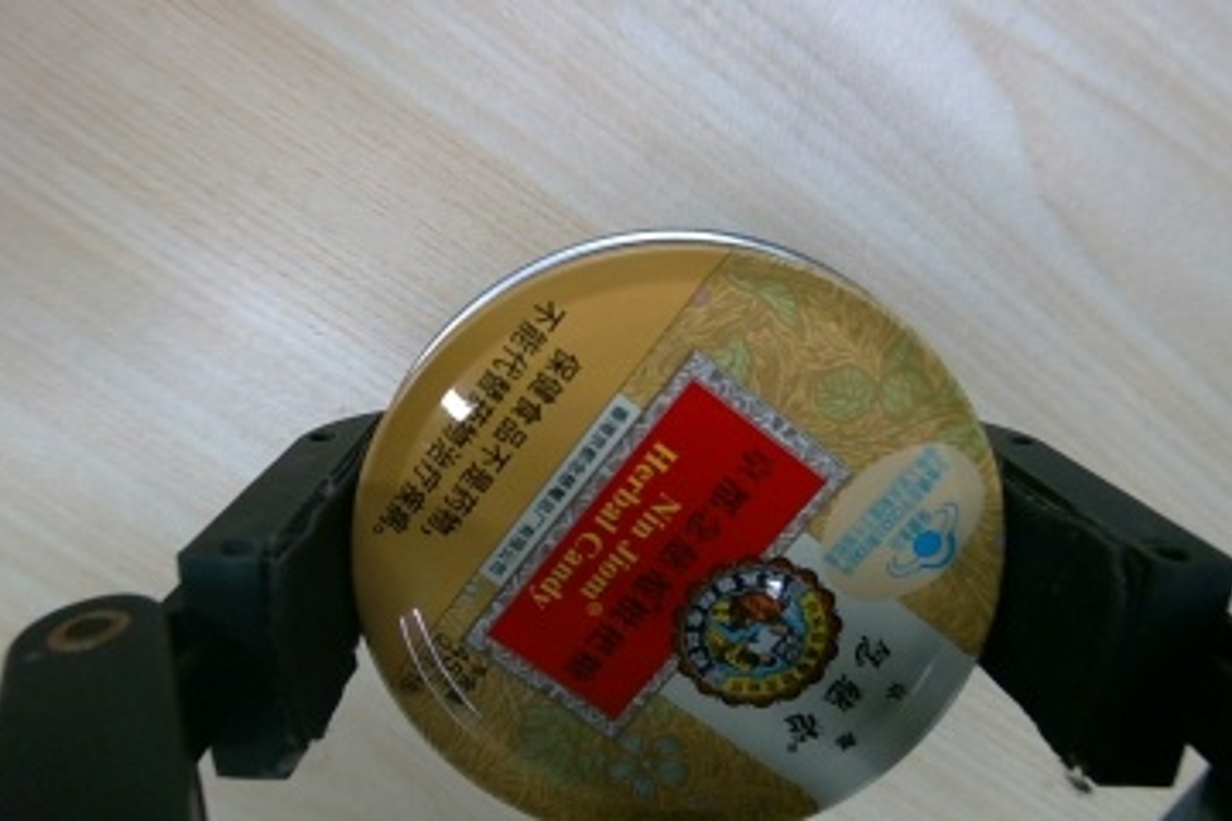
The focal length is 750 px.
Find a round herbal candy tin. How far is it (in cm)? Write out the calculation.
Position in the image: (679, 494)
Opposite edges: (354, 525), (997, 525)
Size in the image = 997 - 354 = 643 px
Physical size ≈ 6.0 cm
Depth = focal length · physical size / size in the image = 750 · 6.0 / 643 = 7.0 cm
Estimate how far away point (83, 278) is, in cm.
14.2
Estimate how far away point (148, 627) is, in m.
0.06
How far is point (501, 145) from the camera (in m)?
0.14
